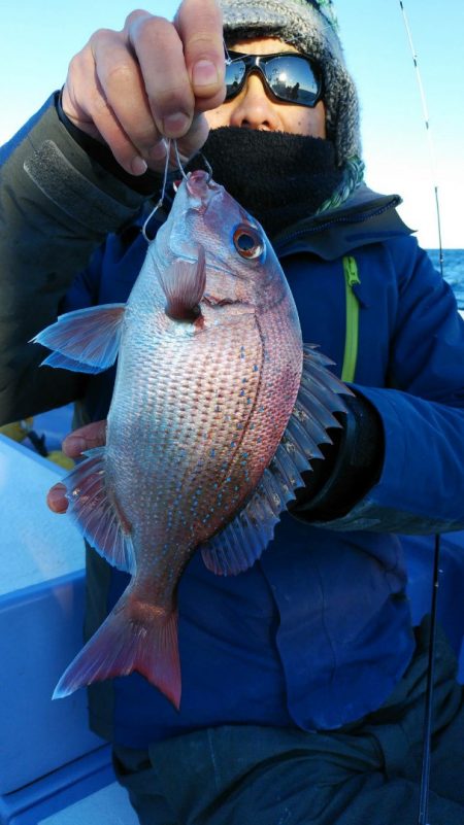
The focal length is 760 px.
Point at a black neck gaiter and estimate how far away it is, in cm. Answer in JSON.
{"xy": [271, 173], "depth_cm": 76.0}
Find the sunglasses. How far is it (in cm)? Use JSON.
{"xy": [277, 76], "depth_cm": 75.7}
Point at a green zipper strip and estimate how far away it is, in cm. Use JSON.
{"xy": [351, 319], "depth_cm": 73.4}
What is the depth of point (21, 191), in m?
0.56
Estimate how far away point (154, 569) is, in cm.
56.7
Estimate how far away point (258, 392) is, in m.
0.54
